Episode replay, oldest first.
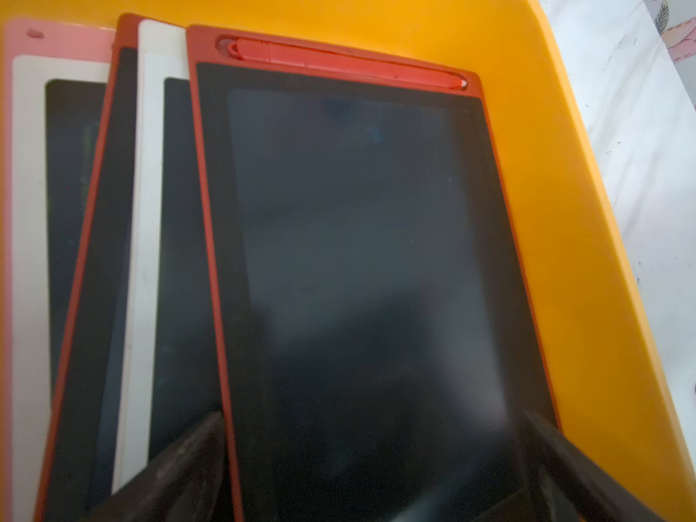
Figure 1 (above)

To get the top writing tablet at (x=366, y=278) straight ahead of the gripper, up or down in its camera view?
up

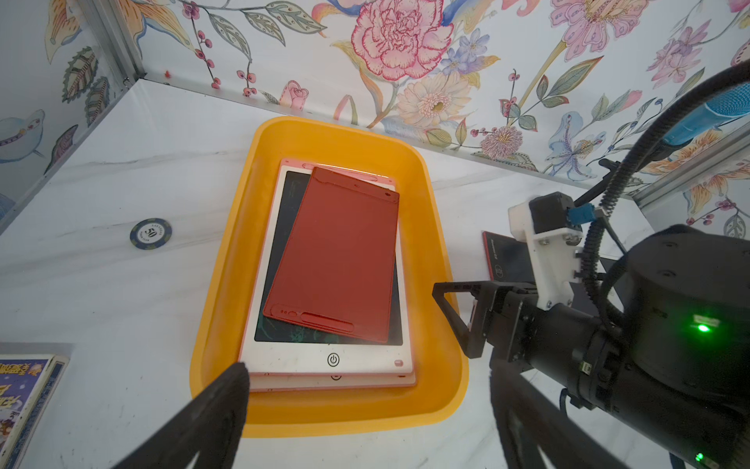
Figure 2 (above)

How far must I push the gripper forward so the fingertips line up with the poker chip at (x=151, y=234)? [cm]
21.1 cm

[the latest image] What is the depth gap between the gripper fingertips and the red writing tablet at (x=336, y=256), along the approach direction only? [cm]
22.2 cm

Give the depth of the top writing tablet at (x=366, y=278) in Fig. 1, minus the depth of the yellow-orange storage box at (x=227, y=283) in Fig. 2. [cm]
-12.0 cm

